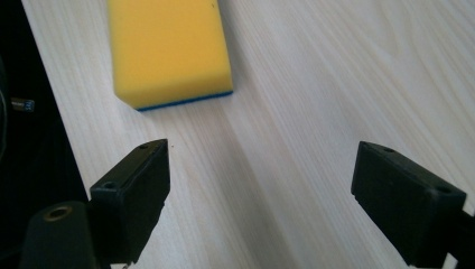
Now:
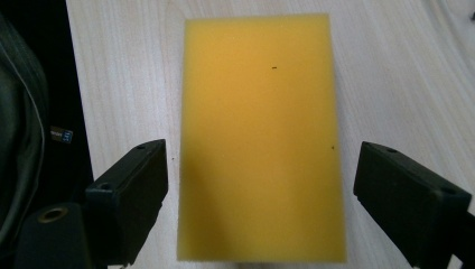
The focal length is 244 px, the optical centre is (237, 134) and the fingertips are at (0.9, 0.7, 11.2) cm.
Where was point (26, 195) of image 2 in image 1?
out of view
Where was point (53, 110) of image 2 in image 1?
[11, 84]
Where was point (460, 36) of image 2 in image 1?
out of view
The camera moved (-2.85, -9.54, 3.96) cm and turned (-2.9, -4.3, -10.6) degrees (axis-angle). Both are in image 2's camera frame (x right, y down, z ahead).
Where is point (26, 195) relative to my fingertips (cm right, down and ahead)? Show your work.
In image 1: out of view, so can't triangulate
Depth by eye ≈ 23.4 cm
Right of the camera ≈ -20.4 cm
Down from the camera ≈ 5.9 cm
Offset = (right, down, depth) - fingertips = (-20.4, 5.9, 23.4) - (0.9, 0.7, 11.2) = (-21.3, 5.2, 12.2) cm
Between the fingers? no
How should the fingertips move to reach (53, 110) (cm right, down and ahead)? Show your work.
In image 1: (11, 84)
Lens distortion: small
With the camera's turn undone = (11, 84) rotated by (2.9, 4.3, 10.6) degrees = (53, 37)
Shift in y = 37 - 110 = -73 px
Pixels from centre = 37 - 134 = -97 px
Depth = (focal length * move down - pixels from centre * move ahead) / shift = (244 * (-9.54) - (-97) * 3.96) / (-73) = (-2327.76 - (-384.12)) / (-73) = -1943.64 / (-73) = 26.6 cm
Right of the camera ≈ -20.2 cm
Down from the camera ≈ -2.6 cm
Offset = (right, down, depth) - fingertips = (-20.2, -2.6, 26.6) - (0.9, 0.7, 11.2) = (-21.1, -3.3, 15.4) cm
Between the fingers? no
